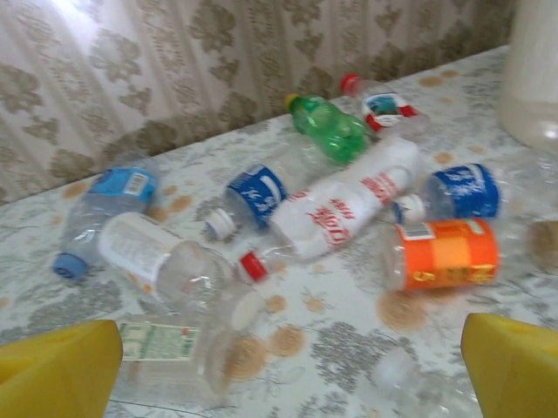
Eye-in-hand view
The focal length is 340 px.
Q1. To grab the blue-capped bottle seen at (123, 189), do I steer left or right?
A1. left

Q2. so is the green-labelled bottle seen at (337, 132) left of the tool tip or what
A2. No

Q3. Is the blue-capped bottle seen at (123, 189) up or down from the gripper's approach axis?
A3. down

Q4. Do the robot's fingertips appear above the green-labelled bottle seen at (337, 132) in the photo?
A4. No

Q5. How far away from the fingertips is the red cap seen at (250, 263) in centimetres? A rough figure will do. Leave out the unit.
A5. 25

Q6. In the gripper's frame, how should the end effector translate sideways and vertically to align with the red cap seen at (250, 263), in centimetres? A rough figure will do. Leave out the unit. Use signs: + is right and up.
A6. [-3, -12]

